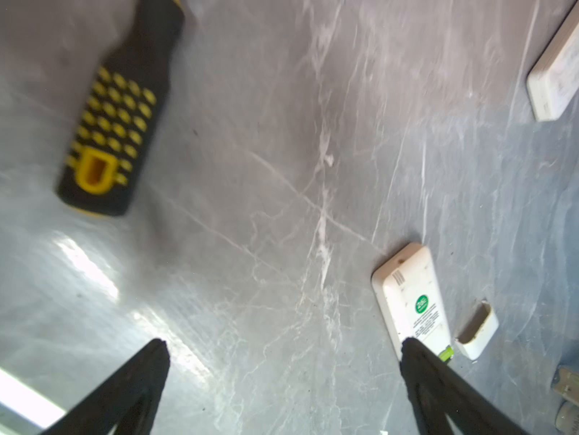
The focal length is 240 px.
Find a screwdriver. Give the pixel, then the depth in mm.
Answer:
(116, 112), 93 mm

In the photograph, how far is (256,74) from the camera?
0.136 metres

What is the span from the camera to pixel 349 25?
6.10 inches

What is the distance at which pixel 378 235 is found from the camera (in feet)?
0.636

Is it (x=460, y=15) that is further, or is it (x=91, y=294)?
(x=460, y=15)

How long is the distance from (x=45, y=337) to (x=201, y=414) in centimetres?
9.6

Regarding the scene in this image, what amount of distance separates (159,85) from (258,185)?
67mm

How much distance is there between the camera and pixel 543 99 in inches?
9.59

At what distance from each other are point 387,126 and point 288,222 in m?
0.101

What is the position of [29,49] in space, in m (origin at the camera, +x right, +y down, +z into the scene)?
(-0.108, -0.065, 0.098)

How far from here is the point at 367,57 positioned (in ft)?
0.539

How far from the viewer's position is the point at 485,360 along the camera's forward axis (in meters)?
0.296

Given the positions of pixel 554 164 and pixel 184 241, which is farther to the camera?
pixel 554 164

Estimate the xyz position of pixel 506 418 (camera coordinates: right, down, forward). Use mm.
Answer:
(54, 46, 62)

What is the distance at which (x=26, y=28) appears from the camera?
0.096 m

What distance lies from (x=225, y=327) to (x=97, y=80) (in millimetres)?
133

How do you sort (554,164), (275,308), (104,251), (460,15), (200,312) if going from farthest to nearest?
(554,164)
(460,15)
(275,308)
(200,312)
(104,251)

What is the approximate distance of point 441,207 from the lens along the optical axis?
220mm
